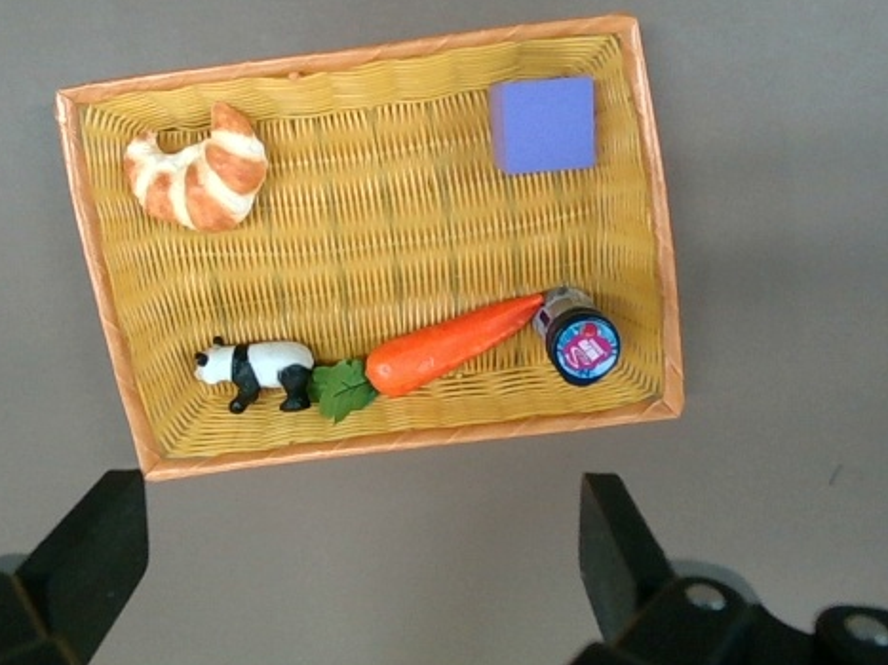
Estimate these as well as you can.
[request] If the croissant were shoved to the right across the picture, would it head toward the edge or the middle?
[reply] The middle
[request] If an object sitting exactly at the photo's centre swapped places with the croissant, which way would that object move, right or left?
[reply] Left
